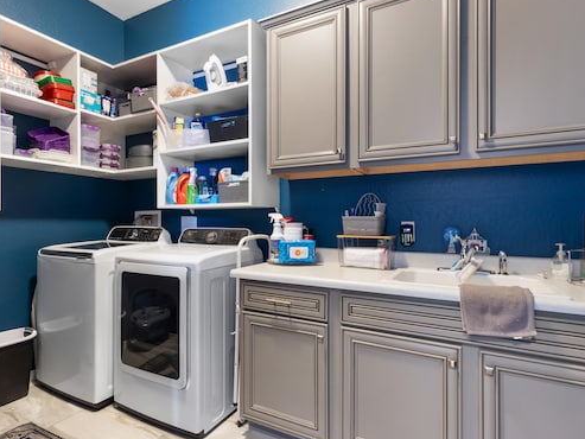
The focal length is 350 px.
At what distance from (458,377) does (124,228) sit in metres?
2.50

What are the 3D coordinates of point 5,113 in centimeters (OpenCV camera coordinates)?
(-195, -72, 224)

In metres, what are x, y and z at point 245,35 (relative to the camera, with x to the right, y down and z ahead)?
(-0.32, -1.21, 2.32)

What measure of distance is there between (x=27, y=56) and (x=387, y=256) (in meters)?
2.86

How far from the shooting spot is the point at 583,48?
1.52 meters

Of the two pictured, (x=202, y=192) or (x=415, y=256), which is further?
(x=202, y=192)

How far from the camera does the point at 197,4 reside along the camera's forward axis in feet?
9.23

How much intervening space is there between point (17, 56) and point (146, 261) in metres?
1.83

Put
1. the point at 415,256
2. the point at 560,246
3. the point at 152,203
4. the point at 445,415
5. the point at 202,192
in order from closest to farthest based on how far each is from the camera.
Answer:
the point at 445,415
the point at 560,246
the point at 415,256
the point at 202,192
the point at 152,203

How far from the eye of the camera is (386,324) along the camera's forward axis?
1.56 m

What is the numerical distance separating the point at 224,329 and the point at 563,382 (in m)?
1.50

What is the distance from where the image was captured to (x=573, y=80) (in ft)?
5.04

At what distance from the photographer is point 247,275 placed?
5.99ft

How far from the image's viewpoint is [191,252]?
2.11 metres

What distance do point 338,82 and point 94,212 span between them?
229cm

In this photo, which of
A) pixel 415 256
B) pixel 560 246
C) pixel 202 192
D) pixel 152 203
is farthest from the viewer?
pixel 152 203

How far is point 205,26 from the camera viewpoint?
9.08 ft

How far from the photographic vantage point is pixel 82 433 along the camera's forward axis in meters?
1.82

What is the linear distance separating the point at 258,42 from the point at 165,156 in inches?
40.5

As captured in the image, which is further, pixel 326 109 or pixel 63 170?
pixel 63 170

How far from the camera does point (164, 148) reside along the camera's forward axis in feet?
8.35

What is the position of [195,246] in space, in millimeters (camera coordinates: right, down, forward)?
(-701, 192, 2457)

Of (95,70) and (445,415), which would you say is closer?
(445,415)
